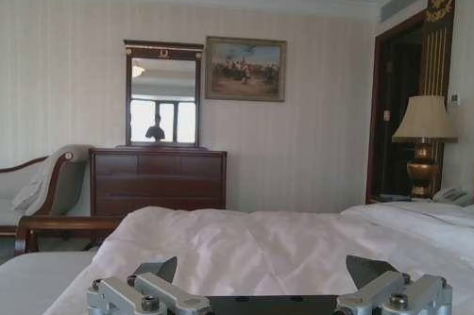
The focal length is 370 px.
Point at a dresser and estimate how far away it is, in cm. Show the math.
Position in the image: (132, 178)
Edges: (91, 182), (225, 179)
Apparent size = √((225 − 91)² + (182 − 179)²) = 134 px
Actual size ≈ 113.0 cm
Distance from the camera = focal length × actual size / apparent size = 370 × 113.0 / 134 = 312.0 cm
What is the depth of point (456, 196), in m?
2.35
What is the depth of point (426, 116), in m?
2.55
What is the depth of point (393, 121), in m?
3.78
